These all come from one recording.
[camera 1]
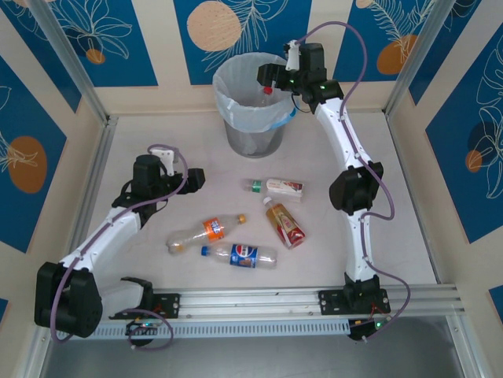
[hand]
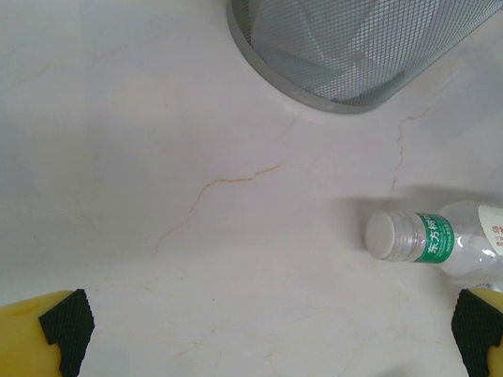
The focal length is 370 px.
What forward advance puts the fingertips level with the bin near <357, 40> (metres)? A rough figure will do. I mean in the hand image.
0.24 m

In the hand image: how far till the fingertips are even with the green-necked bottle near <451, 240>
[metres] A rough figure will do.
0.17 m

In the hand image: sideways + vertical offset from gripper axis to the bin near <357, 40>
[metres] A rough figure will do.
0.07 m right, then 0.04 m up

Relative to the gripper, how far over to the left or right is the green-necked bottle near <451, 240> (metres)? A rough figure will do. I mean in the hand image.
0.14 m right

